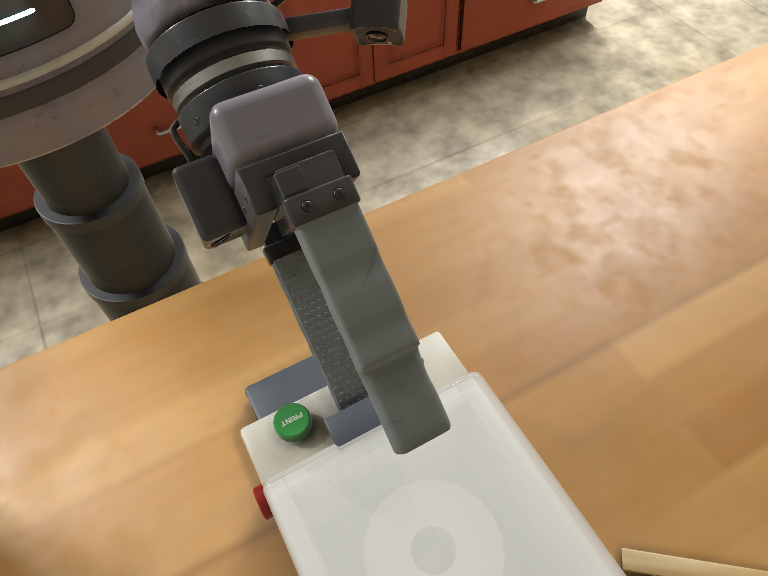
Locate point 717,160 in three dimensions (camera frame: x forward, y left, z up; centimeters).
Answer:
(61.4, -34.3, 13.1)

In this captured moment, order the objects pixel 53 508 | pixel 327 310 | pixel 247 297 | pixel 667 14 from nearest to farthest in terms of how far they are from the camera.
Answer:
1. pixel 327 310
2. pixel 53 508
3. pixel 247 297
4. pixel 667 14

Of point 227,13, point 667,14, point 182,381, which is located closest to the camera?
point 227,13

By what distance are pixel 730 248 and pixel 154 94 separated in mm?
1507

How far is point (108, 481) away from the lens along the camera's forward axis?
1.445 feet

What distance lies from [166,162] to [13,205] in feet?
1.45

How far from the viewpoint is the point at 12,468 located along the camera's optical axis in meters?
0.45

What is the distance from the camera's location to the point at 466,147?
6.315 feet

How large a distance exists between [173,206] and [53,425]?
1.44 meters

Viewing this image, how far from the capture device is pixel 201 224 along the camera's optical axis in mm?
266

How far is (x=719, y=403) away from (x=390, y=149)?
1583 mm

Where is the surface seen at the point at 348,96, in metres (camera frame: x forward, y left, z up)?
(2.048, 0.122, 0.657)

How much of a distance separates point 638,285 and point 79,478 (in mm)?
480

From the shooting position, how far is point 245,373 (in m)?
0.49

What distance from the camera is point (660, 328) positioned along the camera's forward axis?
50.1cm

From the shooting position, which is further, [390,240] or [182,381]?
[390,240]

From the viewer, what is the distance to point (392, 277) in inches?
21.27

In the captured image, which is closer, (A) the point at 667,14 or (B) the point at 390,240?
(B) the point at 390,240

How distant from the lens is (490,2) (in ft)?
6.42

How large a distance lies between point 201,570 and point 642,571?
0.960 ft

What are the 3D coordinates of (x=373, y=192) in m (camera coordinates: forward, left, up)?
(1.821, 0.032, 0.291)

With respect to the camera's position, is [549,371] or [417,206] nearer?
[549,371]

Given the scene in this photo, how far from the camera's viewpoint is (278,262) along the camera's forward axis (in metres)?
0.34
